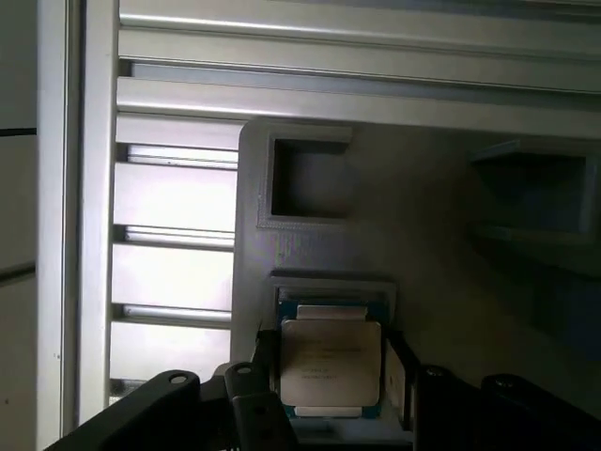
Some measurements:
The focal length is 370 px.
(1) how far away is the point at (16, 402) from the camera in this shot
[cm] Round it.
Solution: The depth is 108 centimetres.
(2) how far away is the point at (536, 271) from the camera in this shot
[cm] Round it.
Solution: The depth is 18 centimetres.
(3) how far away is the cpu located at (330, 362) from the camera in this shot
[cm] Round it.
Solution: The depth is 16 centimetres.
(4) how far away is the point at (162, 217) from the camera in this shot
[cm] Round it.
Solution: The depth is 18 centimetres.
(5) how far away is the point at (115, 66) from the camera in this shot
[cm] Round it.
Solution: The depth is 17 centimetres.
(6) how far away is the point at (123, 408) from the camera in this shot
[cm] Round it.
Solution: The depth is 9 centimetres.
